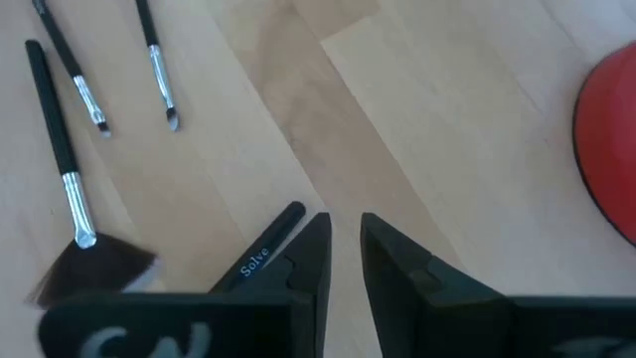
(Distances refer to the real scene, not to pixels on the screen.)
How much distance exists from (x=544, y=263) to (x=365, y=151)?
0.12m

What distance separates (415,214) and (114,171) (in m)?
0.17

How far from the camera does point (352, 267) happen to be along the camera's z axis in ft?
0.56

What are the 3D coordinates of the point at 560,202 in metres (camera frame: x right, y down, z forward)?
(0.139, 0.013, 0.183)

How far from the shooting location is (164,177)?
0.18 metres

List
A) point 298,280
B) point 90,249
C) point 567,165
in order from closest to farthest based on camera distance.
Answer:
point 298,280 → point 90,249 → point 567,165

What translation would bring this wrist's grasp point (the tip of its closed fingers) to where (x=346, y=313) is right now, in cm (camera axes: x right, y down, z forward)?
(0.4, 5.1, 5.7)

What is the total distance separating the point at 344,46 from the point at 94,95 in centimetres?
14.8

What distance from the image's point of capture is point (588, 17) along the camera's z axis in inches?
8.18

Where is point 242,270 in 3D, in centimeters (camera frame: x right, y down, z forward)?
(-3.8, 4.6, 16.1)

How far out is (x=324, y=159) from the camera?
0.18 metres

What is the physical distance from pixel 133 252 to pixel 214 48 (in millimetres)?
124

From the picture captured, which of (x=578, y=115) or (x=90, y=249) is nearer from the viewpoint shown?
(x=90, y=249)

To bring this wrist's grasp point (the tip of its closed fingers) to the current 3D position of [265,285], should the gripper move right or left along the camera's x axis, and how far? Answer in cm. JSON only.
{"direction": "left", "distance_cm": 2.1}

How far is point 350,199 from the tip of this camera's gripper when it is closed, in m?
0.07

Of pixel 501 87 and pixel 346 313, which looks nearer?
pixel 346 313

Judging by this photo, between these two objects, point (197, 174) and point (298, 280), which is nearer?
point (298, 280)

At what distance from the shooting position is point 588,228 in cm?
18.0

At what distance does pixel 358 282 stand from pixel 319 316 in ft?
0.36

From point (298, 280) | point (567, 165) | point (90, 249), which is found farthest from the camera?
point (567, 165)

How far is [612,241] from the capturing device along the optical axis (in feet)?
0.59

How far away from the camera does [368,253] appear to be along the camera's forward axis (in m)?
0.09

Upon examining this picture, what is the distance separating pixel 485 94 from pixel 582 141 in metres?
0.06

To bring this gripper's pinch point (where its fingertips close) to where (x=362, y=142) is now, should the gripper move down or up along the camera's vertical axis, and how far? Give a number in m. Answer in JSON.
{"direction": "up", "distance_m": 0.039}

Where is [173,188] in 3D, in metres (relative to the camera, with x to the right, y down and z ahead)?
(-0.079, 0.005, 0.174)

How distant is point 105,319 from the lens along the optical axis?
33mm

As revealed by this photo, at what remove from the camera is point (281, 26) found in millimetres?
197
